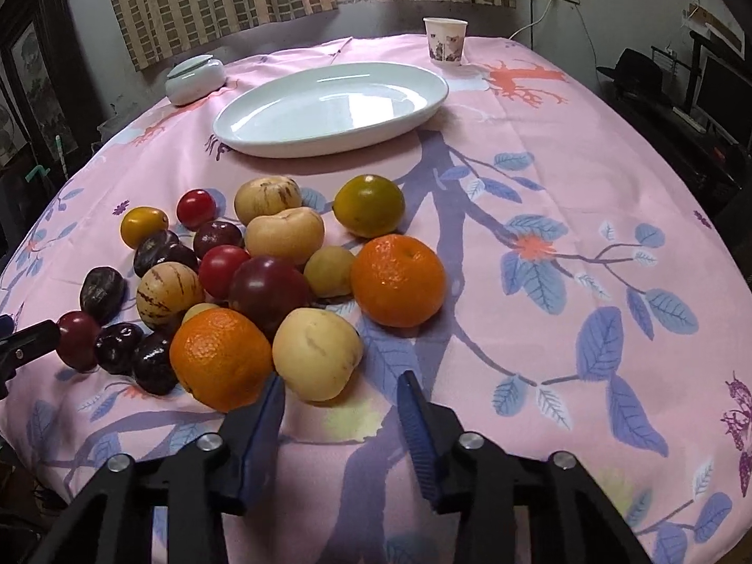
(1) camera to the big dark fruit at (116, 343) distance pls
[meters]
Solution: Approximately 0.152 m.
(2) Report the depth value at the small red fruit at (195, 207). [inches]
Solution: Around 8.8 in.
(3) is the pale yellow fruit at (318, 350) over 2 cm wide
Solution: Yes
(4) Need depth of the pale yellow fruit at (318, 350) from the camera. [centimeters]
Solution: Approximately 11.9 cm.
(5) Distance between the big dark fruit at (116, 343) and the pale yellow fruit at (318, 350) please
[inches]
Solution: 4.9 in
